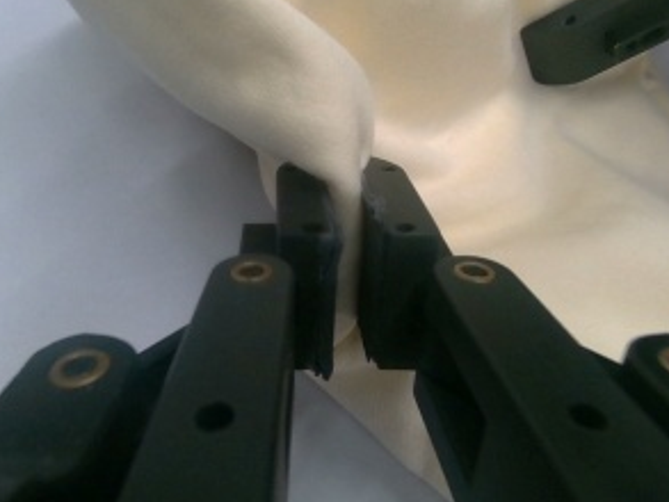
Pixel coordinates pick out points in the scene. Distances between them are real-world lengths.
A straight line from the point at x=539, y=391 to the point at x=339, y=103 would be 6.3 cm long.
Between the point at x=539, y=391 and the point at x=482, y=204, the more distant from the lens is the point at x=482, y=204.
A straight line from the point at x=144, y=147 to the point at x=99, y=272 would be 3.5 cm long.
